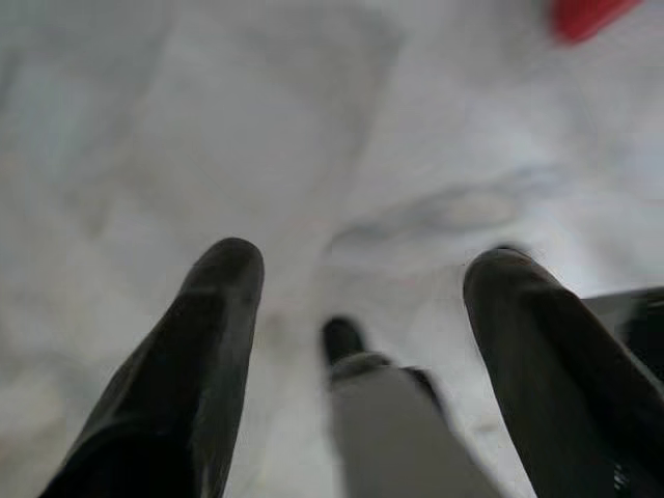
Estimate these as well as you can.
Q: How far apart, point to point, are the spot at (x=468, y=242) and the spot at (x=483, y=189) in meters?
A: 0.084 m
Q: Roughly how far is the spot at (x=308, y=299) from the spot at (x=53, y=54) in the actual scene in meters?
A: 0.762 m
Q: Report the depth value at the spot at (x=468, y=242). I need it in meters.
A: 0.635 m
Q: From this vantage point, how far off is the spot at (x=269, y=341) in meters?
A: 0.631 m
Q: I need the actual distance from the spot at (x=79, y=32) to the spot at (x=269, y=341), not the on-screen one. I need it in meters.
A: 0.765 m
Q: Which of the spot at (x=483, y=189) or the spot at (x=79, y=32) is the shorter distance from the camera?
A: the spot at (x=483, y=189)
